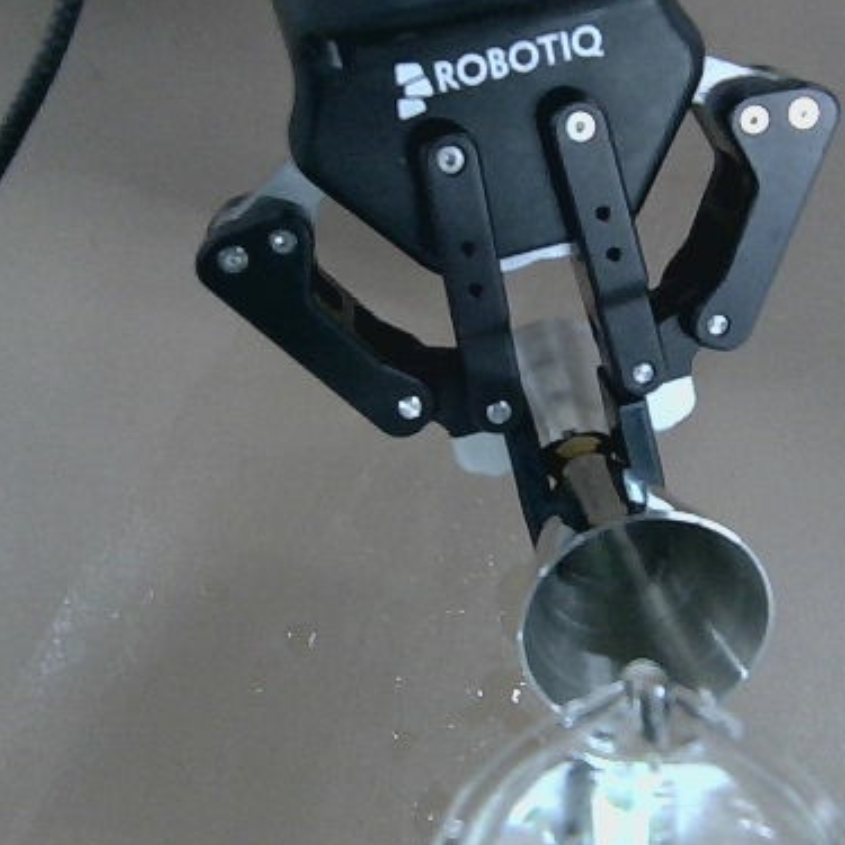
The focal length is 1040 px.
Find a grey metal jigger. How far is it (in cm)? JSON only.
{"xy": [659, 582], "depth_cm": 20.0}
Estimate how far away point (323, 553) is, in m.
0.378
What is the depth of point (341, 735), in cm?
37.8
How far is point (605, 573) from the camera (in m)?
0.198
